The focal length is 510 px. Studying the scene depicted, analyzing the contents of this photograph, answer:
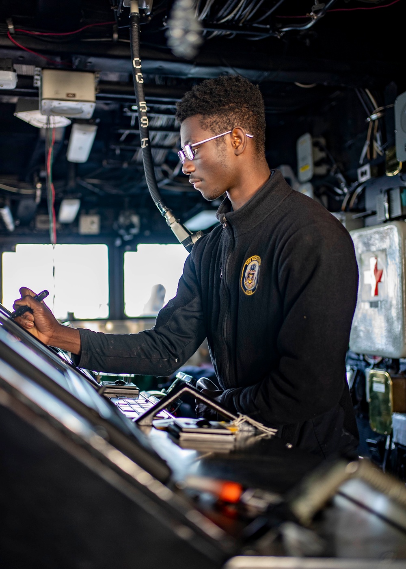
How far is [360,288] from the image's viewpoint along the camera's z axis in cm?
299

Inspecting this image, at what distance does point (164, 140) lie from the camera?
4.41m

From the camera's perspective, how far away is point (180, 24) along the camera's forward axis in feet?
8.21

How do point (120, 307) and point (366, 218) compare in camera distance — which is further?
point (120, 307)

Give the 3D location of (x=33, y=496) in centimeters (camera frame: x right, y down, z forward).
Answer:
(-14, 18, 44)

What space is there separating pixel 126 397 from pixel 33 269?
17.4 feet

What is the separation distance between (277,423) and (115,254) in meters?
5.74

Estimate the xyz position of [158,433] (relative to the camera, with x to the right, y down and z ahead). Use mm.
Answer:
(-75, 255, 878)

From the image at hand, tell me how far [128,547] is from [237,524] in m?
0.12

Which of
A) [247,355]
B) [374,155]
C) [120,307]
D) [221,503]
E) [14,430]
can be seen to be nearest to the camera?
[14,430]

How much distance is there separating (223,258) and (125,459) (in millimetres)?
1080

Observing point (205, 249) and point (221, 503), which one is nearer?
point (221, 503)

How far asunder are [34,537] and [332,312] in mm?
856

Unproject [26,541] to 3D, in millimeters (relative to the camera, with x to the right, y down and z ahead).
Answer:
(-150, 218, 435)

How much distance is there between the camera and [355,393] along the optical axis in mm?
3312

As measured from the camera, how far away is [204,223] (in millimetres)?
6574

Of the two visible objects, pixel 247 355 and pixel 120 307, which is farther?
pixel 120 307

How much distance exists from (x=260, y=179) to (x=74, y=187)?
4111mm

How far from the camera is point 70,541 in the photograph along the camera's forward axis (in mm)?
437

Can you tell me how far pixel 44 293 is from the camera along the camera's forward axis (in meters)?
1.36

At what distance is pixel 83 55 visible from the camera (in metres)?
2.60

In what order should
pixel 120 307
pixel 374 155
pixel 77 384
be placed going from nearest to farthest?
1. pixel 77 384
2. pixel 374 155
3. pixel 120 307

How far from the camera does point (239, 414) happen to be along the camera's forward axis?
95cm
